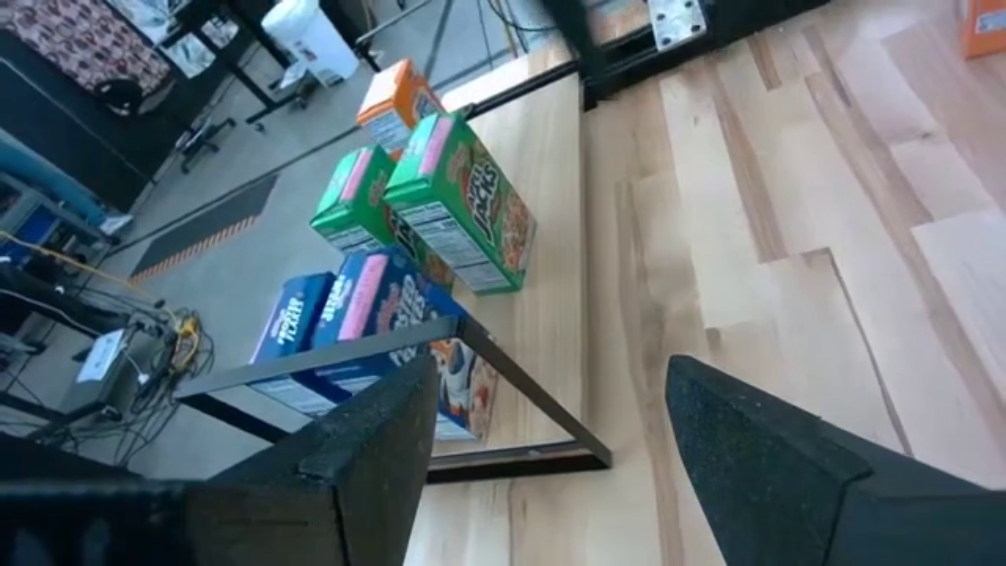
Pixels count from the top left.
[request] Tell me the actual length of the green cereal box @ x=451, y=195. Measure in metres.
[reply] Probably 0.128 m.
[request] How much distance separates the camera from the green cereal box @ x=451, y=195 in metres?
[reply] Close to 0.334 m.
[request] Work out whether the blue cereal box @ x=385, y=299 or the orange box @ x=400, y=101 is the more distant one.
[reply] The orange box sits farther back.
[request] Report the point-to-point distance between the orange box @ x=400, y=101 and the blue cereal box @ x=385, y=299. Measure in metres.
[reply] approx 0.230 m
